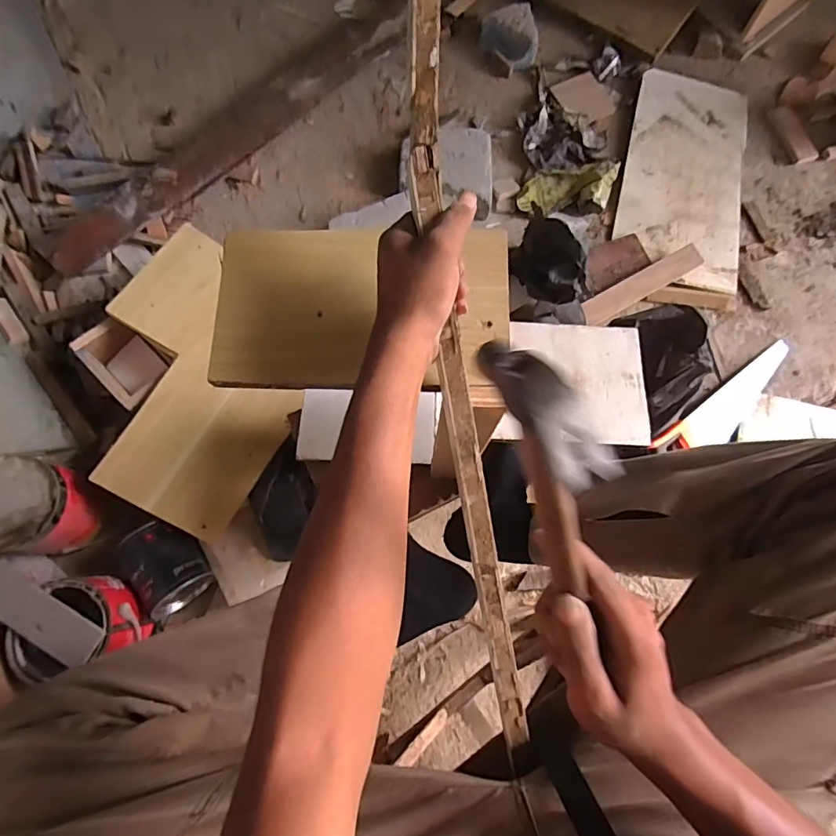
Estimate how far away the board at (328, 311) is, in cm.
43.2
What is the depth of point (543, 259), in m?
0.94
